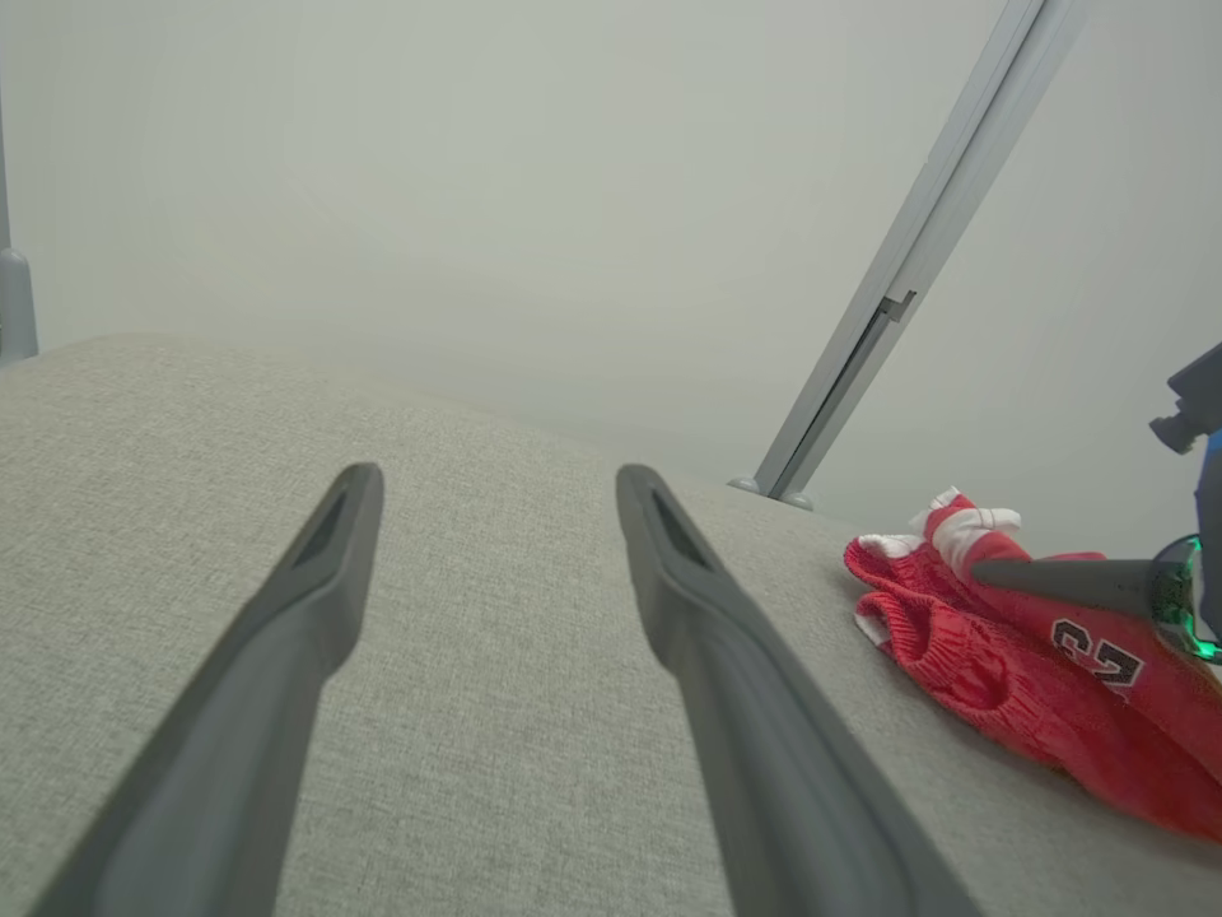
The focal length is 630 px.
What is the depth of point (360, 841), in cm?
18.4
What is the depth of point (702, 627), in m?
0.073
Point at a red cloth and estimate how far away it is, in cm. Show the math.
Location: (1055, 673)
Edge pixels: (1041, 762), (1148, 627)
Size in the image = √((1148 − 1041)² + (762 − 627)²) = 172 px
Physical size ≈ 7.2 cm
Depth = focal length × physical size / size in the image = 630 × 7.2 / 172 = 26.4 cm
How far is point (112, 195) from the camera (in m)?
0.731
